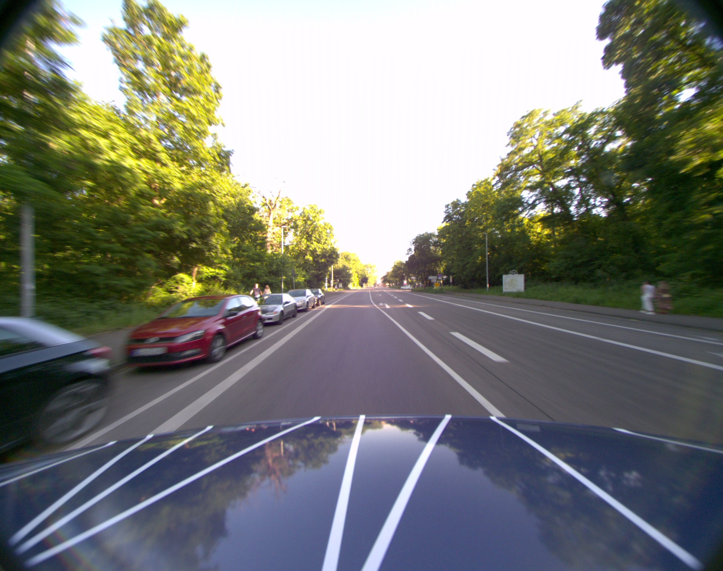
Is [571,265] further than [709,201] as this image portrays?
Yes

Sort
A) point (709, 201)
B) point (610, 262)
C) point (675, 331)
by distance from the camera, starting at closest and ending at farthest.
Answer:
point (675, 331) < point (709, 201) < point (610, 262)

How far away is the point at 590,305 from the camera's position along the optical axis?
56.3 ft

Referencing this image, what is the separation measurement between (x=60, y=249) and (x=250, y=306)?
10.8m

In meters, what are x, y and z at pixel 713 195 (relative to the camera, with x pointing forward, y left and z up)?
(14.33, -19.80, 5.24)

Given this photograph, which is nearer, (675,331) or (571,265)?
(675,331)

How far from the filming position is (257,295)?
19.4 m

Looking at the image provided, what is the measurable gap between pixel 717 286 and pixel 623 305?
4.61 metres

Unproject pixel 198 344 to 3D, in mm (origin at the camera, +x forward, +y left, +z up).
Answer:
(5033, 3260, -1110)

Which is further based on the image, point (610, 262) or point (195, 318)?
point (610, 262)

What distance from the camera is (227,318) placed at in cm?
594

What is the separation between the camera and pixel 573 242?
25411 millimetres

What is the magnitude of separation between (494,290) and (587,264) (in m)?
11.5

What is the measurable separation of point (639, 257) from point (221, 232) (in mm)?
32440

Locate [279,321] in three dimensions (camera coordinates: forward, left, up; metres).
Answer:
(10.55, 3.49, -1.38)

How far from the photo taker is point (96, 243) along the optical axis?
10045 mm

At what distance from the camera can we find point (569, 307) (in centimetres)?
1659

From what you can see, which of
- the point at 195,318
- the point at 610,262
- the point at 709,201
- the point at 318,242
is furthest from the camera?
the point at 318,242

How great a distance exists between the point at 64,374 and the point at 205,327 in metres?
2.71

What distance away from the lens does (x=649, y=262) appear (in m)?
20.7

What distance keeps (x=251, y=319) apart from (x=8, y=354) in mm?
5096

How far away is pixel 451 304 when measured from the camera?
1984 cm

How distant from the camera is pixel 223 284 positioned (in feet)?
68.6
